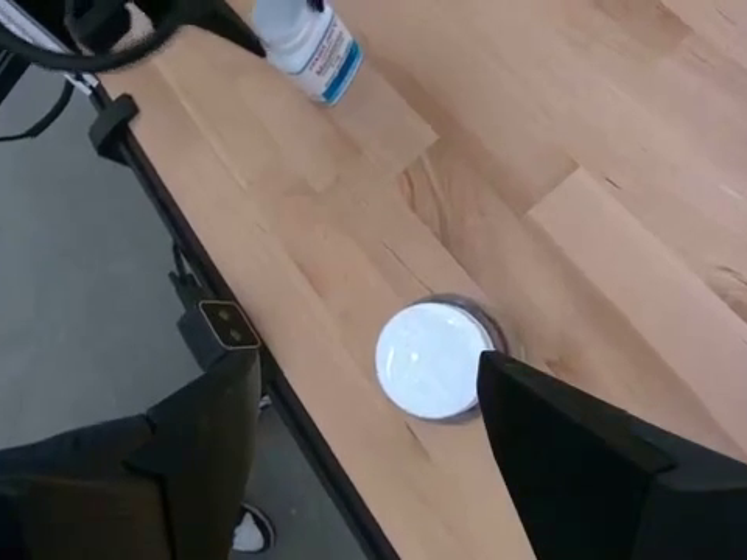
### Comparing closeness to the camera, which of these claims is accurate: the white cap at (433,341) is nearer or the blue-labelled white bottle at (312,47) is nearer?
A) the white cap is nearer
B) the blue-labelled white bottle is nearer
A

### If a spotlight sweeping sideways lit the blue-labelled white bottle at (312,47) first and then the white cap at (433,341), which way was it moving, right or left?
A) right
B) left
A

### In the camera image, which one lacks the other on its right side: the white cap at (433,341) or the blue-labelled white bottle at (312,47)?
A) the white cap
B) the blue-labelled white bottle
A

